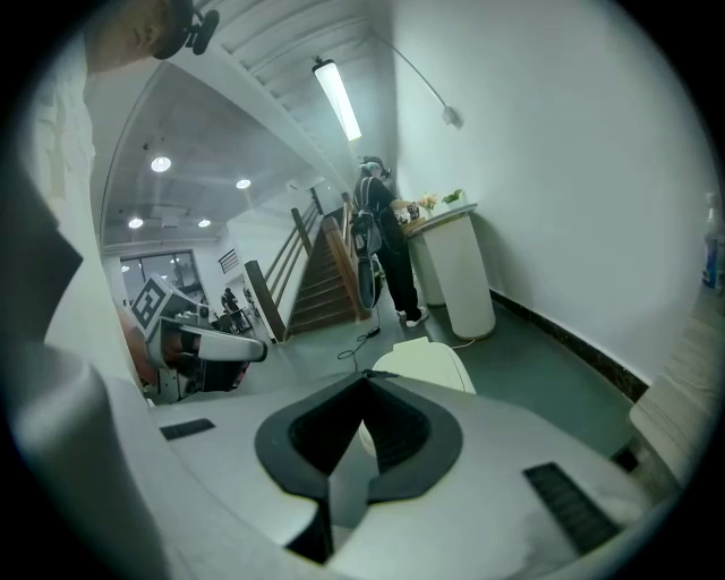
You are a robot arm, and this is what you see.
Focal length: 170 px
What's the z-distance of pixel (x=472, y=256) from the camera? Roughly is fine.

About 34 inches.

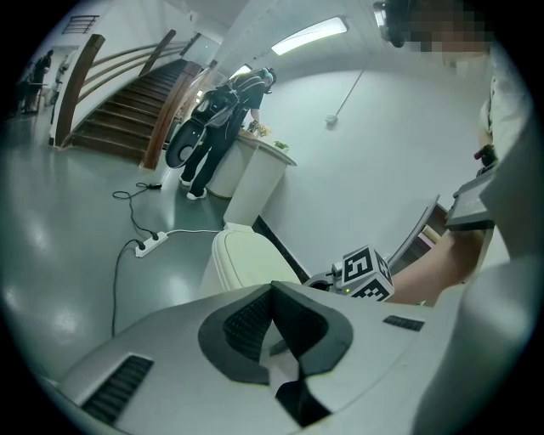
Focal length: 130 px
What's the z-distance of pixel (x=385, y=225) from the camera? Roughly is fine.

About 27 inches.

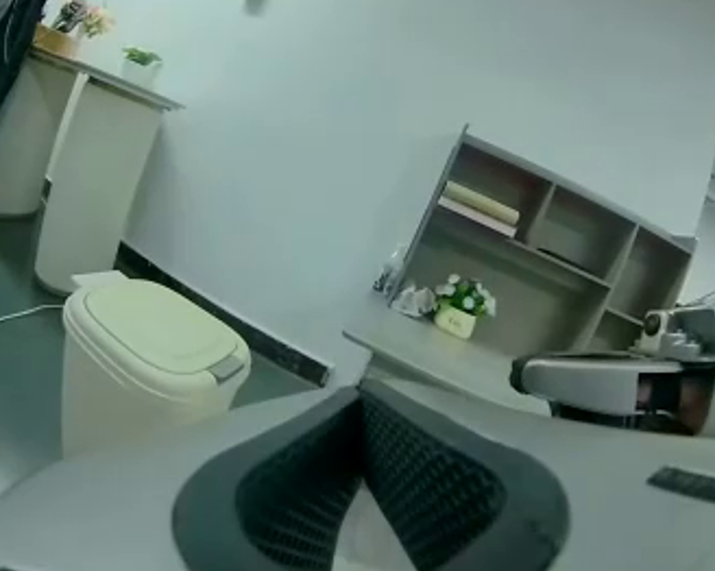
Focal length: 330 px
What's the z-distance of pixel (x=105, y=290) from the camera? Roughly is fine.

About 19 inches.

